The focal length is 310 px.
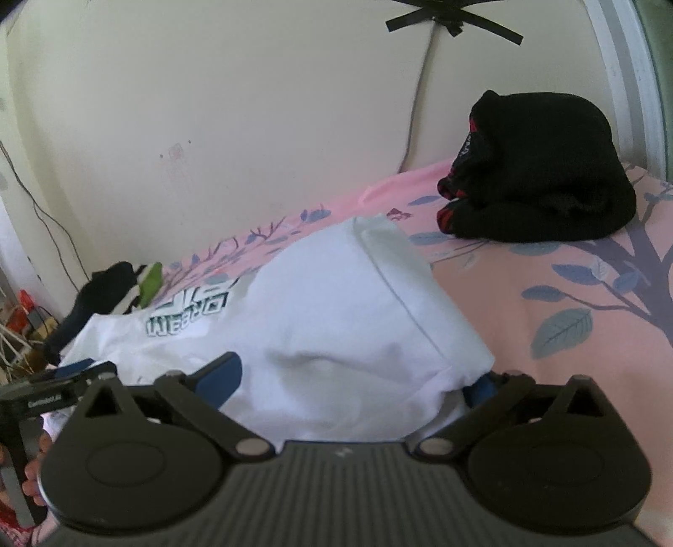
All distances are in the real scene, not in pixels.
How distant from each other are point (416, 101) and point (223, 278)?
373 mm

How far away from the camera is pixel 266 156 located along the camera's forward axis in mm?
465

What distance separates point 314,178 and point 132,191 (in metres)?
0.407

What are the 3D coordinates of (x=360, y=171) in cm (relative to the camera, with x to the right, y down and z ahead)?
(2.2, -17.2, 45.9)

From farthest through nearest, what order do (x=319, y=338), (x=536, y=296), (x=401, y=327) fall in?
(x=536, y=296), (x=319, y=338), (x=401, y=327)

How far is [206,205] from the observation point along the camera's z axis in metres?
0.529

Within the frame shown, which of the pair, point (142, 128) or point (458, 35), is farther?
point (142, 128)

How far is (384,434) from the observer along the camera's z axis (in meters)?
0.116

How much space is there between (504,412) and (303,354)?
0.294 ft

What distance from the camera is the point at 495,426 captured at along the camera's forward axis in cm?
6.3

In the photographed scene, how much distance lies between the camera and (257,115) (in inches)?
16.79

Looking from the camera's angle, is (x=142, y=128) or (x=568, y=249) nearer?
(x=568, y=249)

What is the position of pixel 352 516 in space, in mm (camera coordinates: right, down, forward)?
(1, 37, 39)

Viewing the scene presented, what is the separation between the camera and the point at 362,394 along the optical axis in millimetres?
123

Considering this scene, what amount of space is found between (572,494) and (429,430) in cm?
8.2

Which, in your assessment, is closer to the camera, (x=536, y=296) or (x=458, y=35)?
(x=536, y=296)

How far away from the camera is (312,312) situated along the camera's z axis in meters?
0.144

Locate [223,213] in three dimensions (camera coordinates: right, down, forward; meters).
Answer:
(-0.227, -0.128, 0.534)

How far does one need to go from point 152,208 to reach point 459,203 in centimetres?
58.7

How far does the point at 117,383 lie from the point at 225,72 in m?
0.501

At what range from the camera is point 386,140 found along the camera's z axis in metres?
0.425

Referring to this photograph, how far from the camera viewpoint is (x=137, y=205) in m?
0.547

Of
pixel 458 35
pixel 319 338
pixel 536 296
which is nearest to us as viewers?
pixel 319 338
